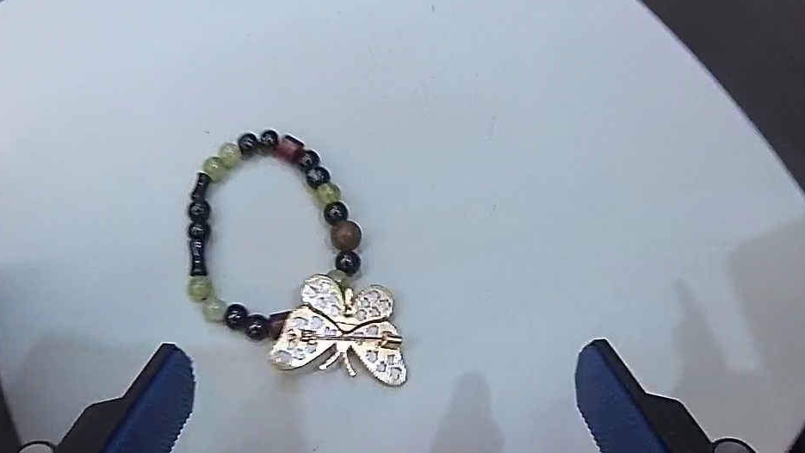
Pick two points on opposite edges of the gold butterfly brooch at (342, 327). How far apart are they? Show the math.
Real span ≈ 3.5 cm
Endpoints: (285, 319), (401, 337)
Span in pixels = √((401 - 285)² + (337 - 319)²) = 117 px
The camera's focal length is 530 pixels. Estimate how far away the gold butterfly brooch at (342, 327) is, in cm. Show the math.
Depth = focal length × real span / span in pixels = 530 × 3.5 / 117 = 15.9 cm
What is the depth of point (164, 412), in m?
0.093
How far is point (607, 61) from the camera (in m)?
0.218
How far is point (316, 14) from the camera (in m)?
0.211
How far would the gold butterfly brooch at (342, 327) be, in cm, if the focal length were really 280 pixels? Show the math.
Depth = focal length × real span / span in pixels = 280 × 3.5 / 117 = 8.4 cm
